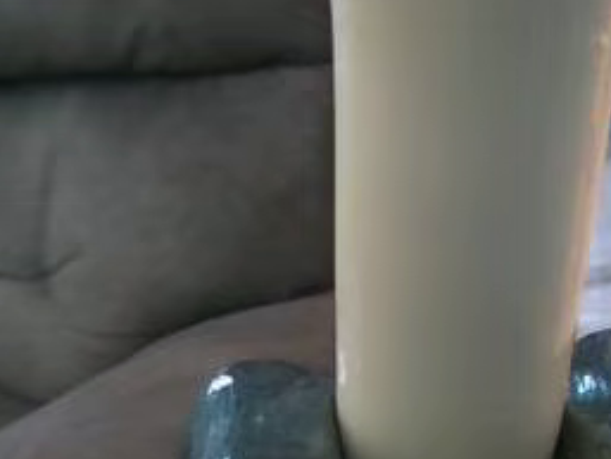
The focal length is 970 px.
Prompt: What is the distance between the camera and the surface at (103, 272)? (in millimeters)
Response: about 846 mm

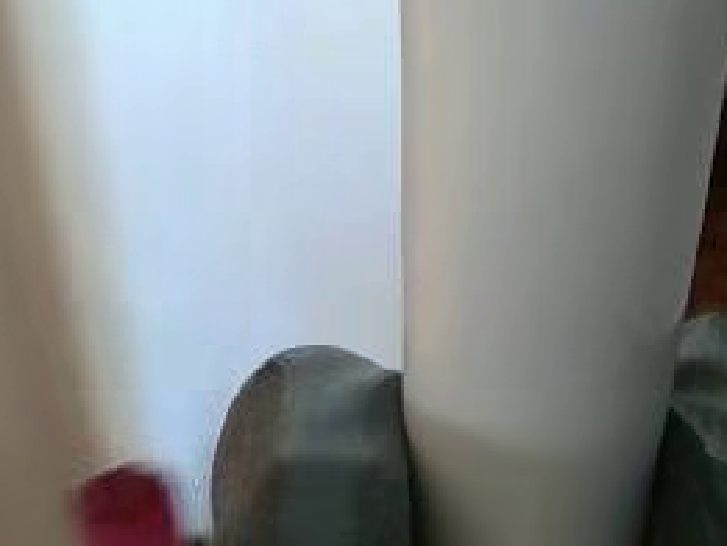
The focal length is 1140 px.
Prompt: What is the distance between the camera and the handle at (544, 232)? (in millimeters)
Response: about 71 mm

